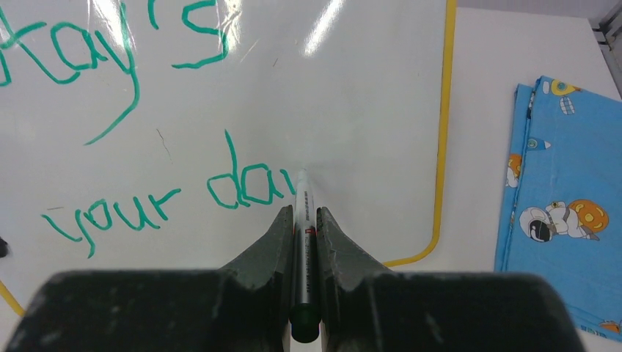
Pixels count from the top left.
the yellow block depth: Not in this picture.
marker position in the image: (302, 213)
camera range to pixel (271, 287): 2.4 in.
pixel (264, 139) depth: 8.5 in.
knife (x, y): Not in this picture.
